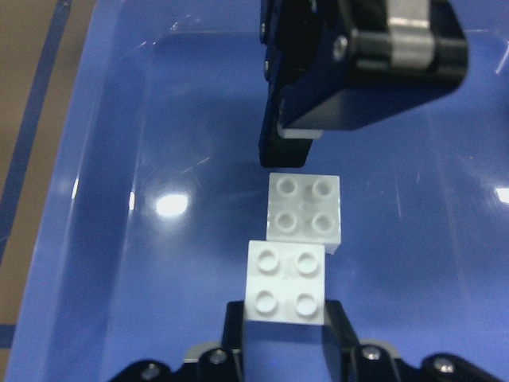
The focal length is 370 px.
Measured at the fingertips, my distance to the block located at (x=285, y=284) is 0.9 inches.
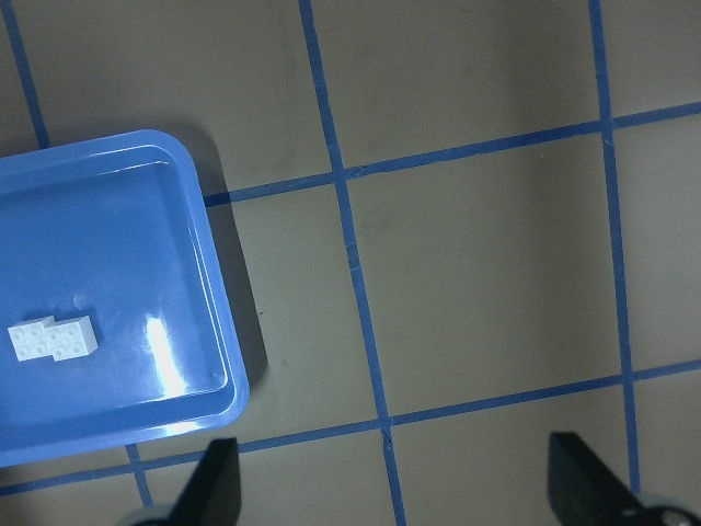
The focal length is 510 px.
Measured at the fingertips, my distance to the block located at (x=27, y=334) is 16.5 inches.
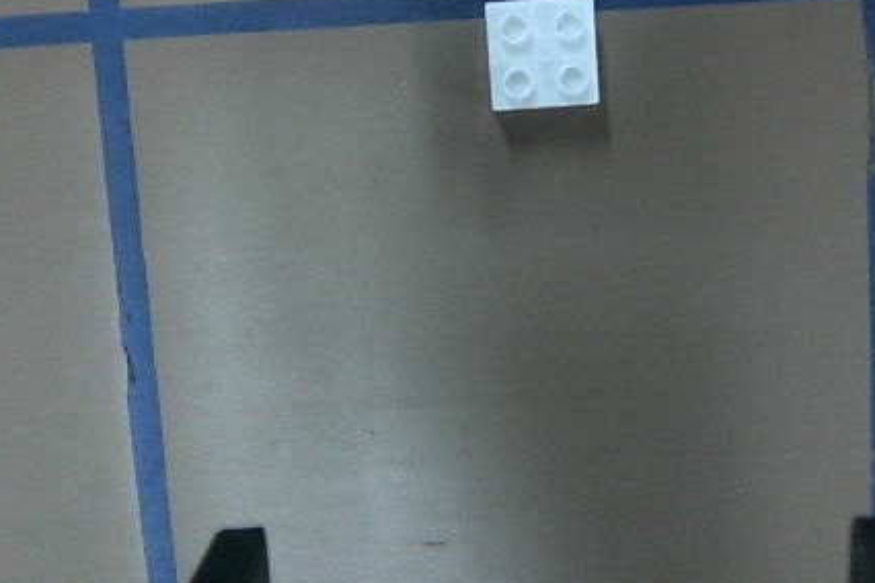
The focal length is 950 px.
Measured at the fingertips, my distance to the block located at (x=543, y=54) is 6.1 inches.
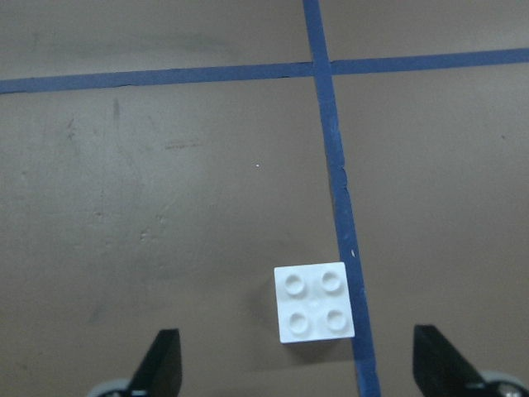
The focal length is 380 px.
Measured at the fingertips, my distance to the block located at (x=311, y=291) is 0.8 inches.
